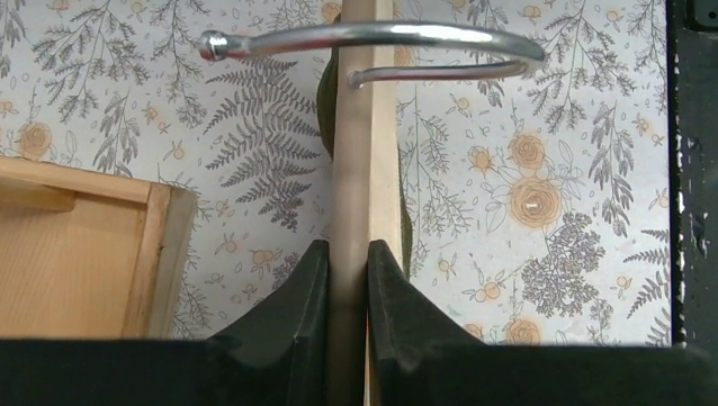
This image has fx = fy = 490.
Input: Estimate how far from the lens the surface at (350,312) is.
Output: Roughly 0.118m.
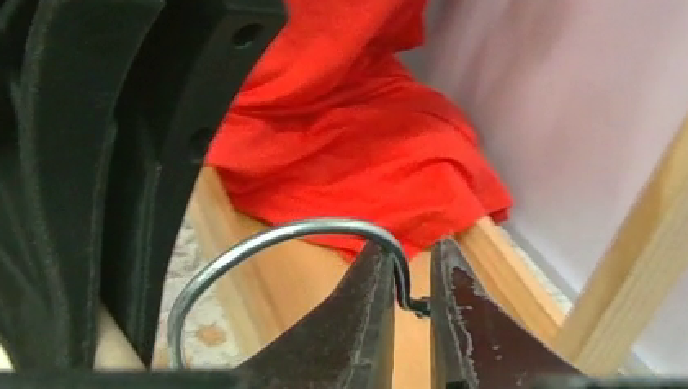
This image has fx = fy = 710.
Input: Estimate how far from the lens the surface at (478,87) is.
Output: Roughly 0.740m.
